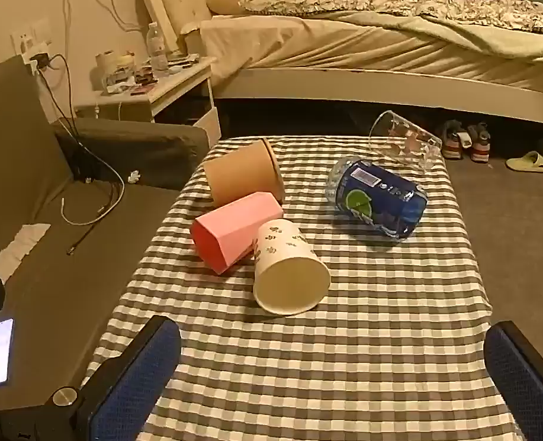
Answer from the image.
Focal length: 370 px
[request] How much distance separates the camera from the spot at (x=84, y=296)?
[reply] Maybe 68.6 cm.
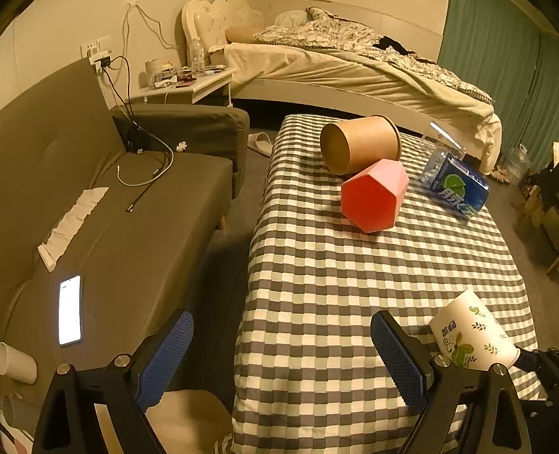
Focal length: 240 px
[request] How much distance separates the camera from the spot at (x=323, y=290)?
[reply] Maybe 20.1 cm.
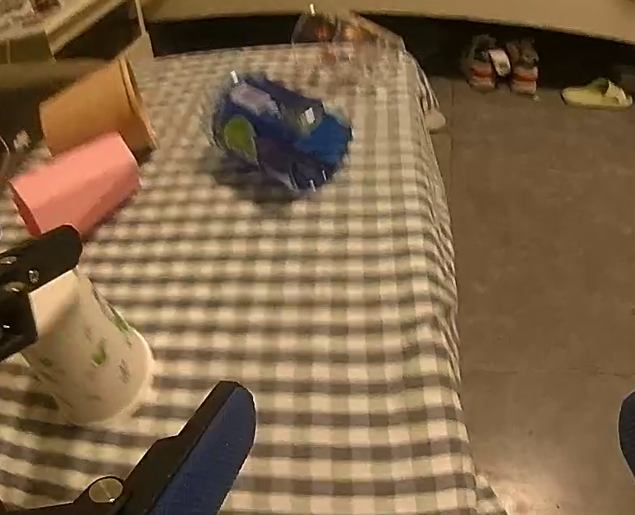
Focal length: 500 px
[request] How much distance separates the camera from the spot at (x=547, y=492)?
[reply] Maybe 65.5 cm.
